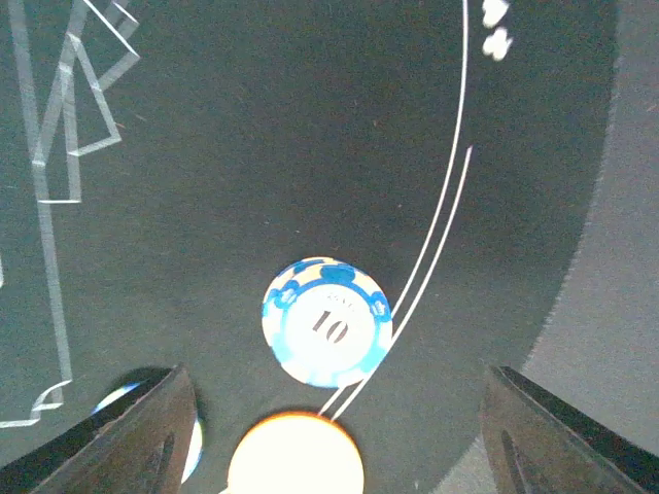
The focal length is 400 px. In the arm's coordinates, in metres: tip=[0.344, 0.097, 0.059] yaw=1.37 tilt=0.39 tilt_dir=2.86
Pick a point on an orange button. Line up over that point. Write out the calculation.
Orange button: pixel (298, 454)
Going straight down, the gripper lands at: (331, 338)
Gap right in the picture ≈ -0.012 m
Gap up in the picture ≈ -0.043 m
Picture right, in the arm's axes = (cos(yaw), sin(yaw)) = (cos(1.37), sin(1.37)) = (0.199, 0.980)
Picture up, in the arm's axes = (-sin(yaw), cos(yaw)) = (-0.980, 0.199)
Move = gap right × picture right + gap up × picture up = -0.012 × (0.199, 0.980) + (-0.043) × (-0.980, 0.199) = (0.040, -0.020) m
New position = tip + move = (0.344, 0.097) + (0.040, -0.020) = (0.384, 0.077) m
Length of the move = √(0.040² + (-0.020)²) = 0.045 m
Already lined up (within 0.02 m)? 0.045 ≥ 0.02, so no
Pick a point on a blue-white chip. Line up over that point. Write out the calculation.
Blue-white chip: pixel (327, 321)
Going straight down, the gripper lands at: (331, 338)
Gap right in the picture ≈ -0.001 m
Gap up in the picture ≈ 0.006 m
Picture right, in the arm's axes = (cos(yaw), sin(yaw)) = (cos(1.37), sin(1.37)) = (0.199, 0.980)
Picture up, in the arm's axes = (-sin(yaw), cos(yaw)) = (-0.980, 0.199)
Move = gap right × picture right + gap up × picture up = -0.001 × (0.199, 0.980) + 0.006 × (-0.980, 0.199) = (-0.006, 0.000) m
New position = tip + move = (0.344, 0.097) + (-0.006, 0.000) = (0.338, 0.097) m
Length of the move = √((-0.006)² + 0.000²) = 0.006 m
Already lined up (within 0.02 m)? 0.006 < 0.02, so yes
